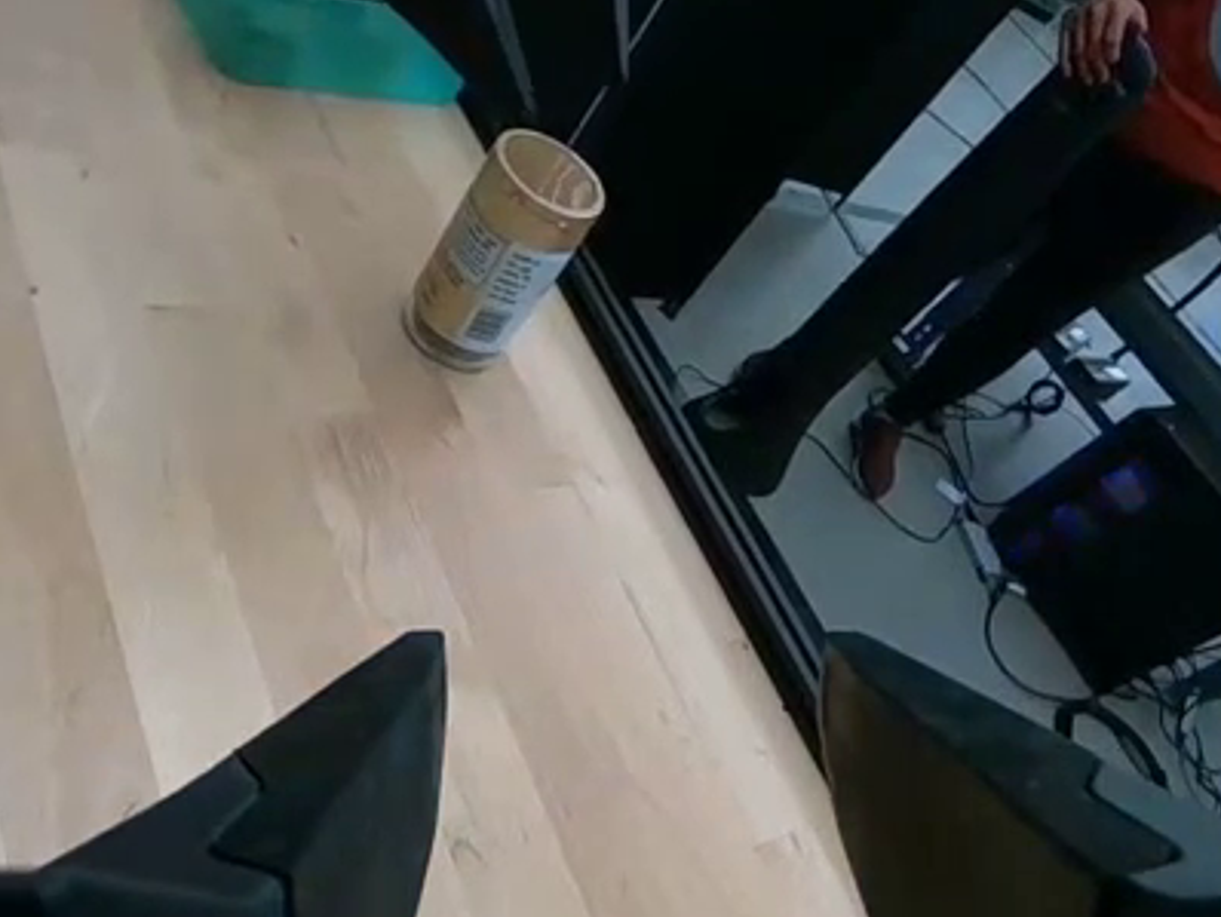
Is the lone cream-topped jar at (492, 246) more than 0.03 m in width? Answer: yes
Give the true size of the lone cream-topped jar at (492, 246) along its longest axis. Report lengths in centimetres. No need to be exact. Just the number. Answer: 12
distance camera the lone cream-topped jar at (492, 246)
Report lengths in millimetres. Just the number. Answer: 466
